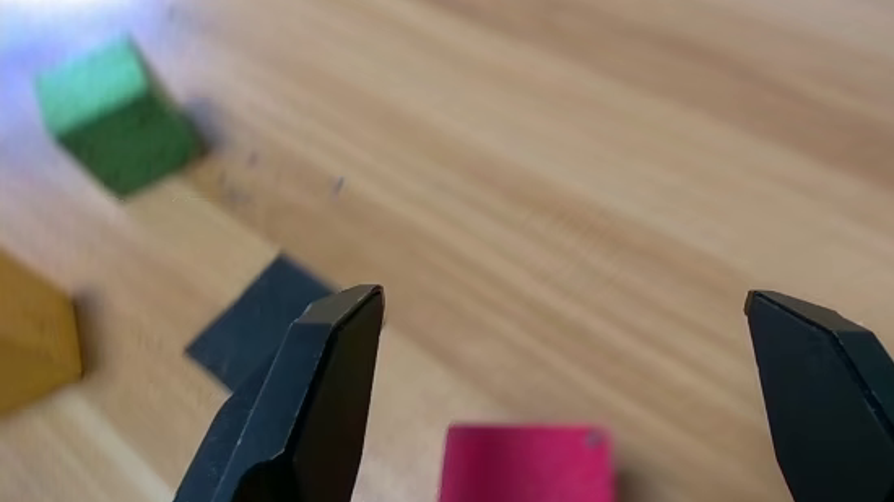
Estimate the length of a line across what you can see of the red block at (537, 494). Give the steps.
Actual size: about 4.0 cm
Endpoints: (439, 494), (616, 494)
Apparent size = 616 - 439 = 177 px
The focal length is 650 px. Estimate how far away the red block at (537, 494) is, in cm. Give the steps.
Depth = focal length * actual size / apparent size = 650 * 4.0 / 177 = 14.7 cm
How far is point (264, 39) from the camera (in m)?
0.310
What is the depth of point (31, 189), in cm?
27.6
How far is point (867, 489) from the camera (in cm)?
8.6
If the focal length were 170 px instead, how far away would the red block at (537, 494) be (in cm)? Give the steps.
Depth = focal length * actual size / apparent size = 170 * 4.0 / 177 = 3.8 cm
